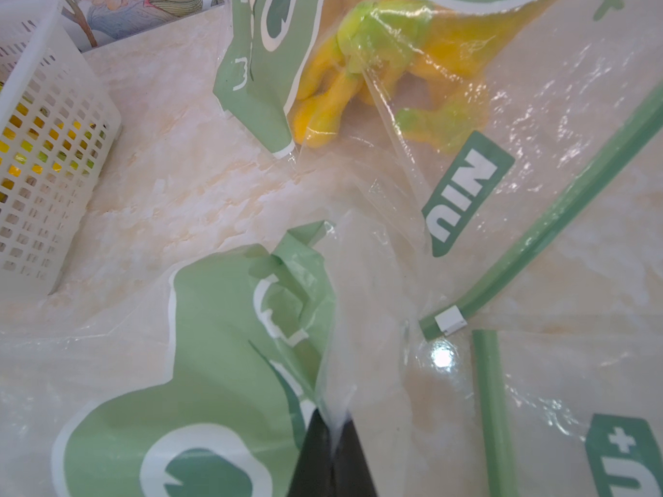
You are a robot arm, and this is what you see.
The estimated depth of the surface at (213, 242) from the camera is 0.26 m.
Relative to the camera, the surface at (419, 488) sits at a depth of 0.17 m.
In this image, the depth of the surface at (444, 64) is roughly 0.16 m.
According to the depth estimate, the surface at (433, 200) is 0.17 m from the camera.
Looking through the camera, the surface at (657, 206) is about 0.18 m away.
